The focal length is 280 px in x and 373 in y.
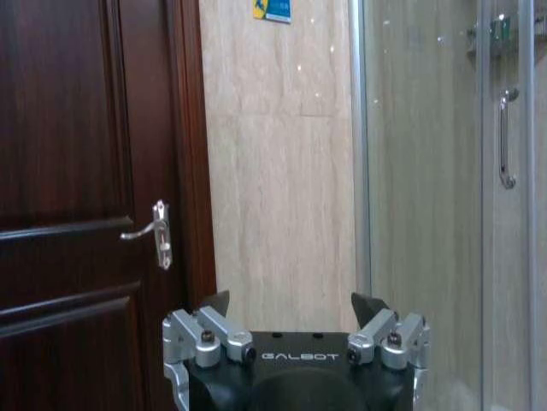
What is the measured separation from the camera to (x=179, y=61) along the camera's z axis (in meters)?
0.701

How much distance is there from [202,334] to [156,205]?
27.82 inches

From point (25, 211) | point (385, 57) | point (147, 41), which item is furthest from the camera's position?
point (385, 57)

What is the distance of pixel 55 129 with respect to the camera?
687 mm

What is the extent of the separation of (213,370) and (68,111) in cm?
78.8

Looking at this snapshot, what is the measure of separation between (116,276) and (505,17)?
1026 millimetres

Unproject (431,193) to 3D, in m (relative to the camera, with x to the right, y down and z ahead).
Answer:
(0.415, -0.031, 0.742)

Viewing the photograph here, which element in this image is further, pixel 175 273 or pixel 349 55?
pixel 349 55

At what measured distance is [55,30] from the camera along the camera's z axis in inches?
26.89

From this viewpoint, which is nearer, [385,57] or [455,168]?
[455,168]

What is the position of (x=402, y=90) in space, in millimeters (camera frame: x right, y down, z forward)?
(373, -260, 816)

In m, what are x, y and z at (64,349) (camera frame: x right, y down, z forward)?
(-0.540, 0.270, 0.707)

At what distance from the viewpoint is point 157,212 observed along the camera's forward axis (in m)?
0.780

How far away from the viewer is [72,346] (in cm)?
71.4

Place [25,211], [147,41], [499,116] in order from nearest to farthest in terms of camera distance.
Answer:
[499,116]
[25,211]
[147,41]

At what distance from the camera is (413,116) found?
789 mm

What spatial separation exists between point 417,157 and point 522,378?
441 mm

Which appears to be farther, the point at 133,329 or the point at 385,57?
the point at 385,57

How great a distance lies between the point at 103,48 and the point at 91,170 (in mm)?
242

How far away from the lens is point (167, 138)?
79.2 centimetres

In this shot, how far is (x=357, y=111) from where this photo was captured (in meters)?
0.931

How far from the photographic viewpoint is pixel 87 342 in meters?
0.726

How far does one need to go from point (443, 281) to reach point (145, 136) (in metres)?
0.848
